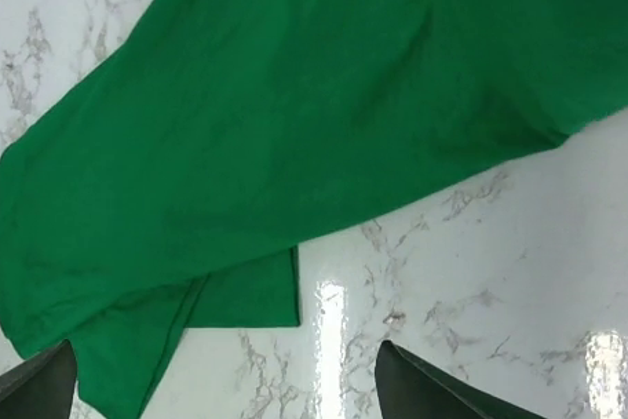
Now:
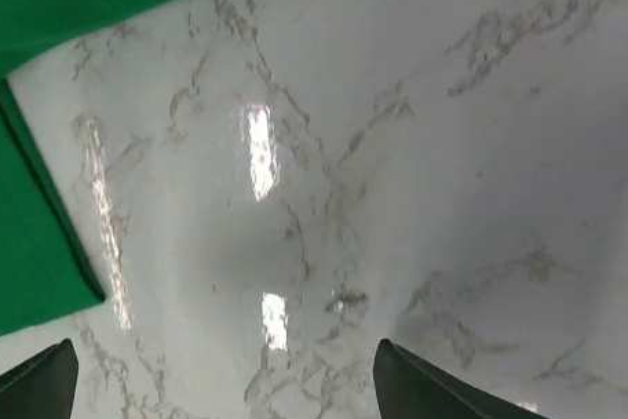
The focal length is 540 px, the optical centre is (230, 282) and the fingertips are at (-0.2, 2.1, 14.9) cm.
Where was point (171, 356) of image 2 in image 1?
[294, 352]
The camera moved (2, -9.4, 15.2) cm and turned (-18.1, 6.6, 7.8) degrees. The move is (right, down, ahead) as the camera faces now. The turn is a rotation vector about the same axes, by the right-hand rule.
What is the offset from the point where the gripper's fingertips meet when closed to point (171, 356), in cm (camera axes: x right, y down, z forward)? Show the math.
Same point in image 1: (294, 352)
Lens distortion: small
Corrected for the turn = (294, 352) rotated by (18.1, -6.6, -7.8) degrees = (229, 175)
Parallax in y = 175 - 356 = -181 px
Pixels from centre = 175 - 282 = -107 px
Depth = (focal length * move down - pixels from centre * move ahead) / parallax = (540 * (-9.4) - (-107) * 15.2) / (-181) = (-5076 - (-1626.4)) / (-181) = -3449.6 / (-181) = 19.1 cm
Right of the camera = (x - centre x) * depth / focal length = (171 - 230) * 19.1 / 540 = -2.1 cm
Down from the camera = (y - centre y) * depth / focal length = (356 - 282) * 19.1 / 540 = 2.6 cm
Offset = (right, down, depth) - fingertips = (-2.1, 2.6, 19.1) - (-0.2, 2.1, 14.9) = (-1.9, 0.5, 4.2) cm
Would the fingertips close on that exact spot? no
